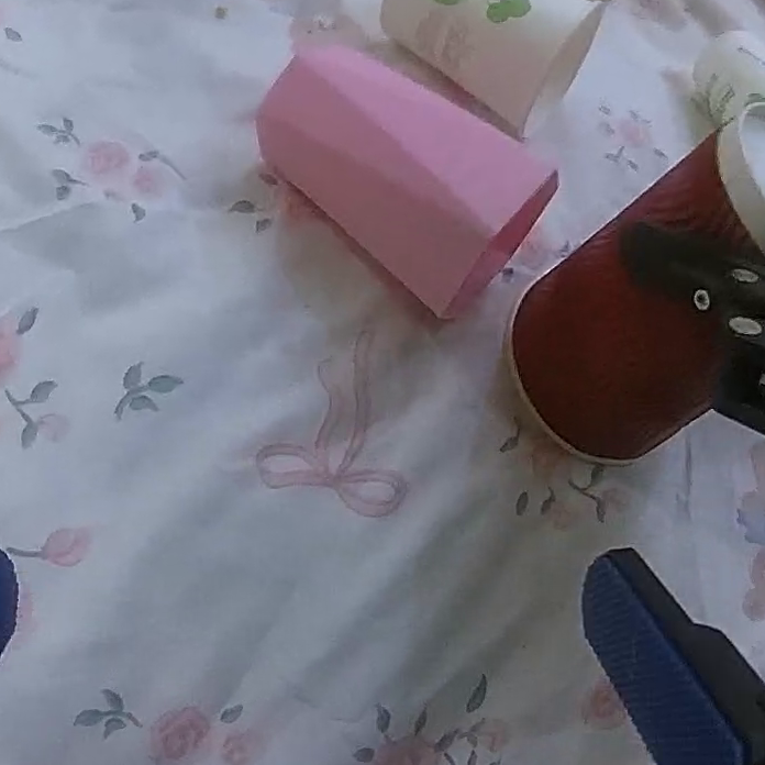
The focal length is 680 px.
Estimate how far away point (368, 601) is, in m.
0.200
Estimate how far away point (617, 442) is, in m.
0.215
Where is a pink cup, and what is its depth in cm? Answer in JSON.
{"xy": [412, 177], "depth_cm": 19.9}
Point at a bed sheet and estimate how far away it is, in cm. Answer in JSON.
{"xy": [302, 738], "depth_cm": 17.8}
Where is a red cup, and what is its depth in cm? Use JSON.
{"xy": [613, 365], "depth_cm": 19.0}
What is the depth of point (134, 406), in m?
0.208
